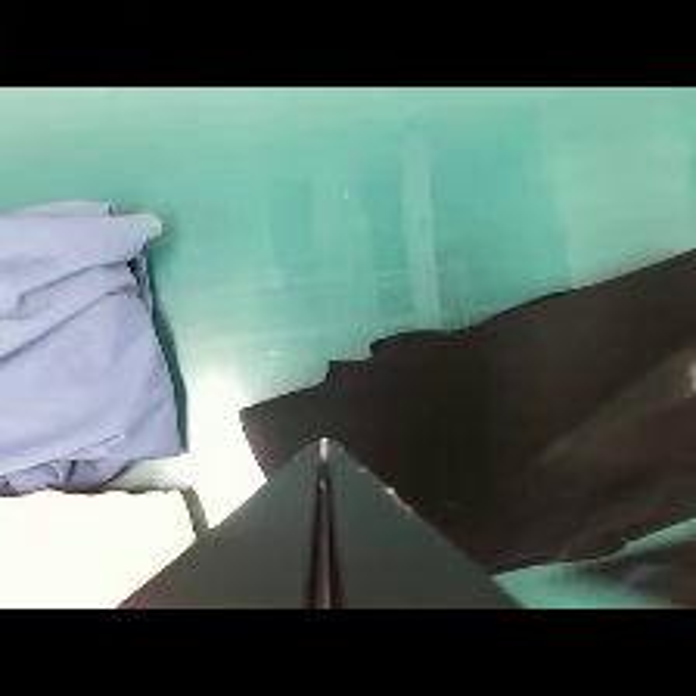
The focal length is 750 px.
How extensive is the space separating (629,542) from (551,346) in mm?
125

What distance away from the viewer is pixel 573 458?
1.447ft

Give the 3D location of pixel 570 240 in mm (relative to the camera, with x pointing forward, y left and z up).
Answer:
(469, -154, 75)

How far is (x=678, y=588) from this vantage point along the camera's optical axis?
1.450 ft

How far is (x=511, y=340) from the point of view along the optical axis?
454mm

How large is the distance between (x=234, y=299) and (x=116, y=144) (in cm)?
13.1

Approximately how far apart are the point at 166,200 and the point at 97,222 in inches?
3.75

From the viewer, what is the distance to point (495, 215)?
0.472m

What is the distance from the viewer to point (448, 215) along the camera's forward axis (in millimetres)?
474

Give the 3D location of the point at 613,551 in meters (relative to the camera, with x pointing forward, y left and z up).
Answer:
(0.443, -0.172, -0.114)

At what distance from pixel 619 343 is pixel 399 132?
0.192 metres

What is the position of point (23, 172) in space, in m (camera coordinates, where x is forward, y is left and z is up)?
(0.486, 0.196, 0.122)

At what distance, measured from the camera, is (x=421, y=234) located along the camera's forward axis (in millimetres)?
474

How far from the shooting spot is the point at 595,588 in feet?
1.462

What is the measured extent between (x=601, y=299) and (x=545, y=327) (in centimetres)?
3.9

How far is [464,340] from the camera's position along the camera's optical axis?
1.495 ft

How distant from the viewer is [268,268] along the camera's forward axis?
0.476m

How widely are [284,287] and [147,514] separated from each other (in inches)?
6.38
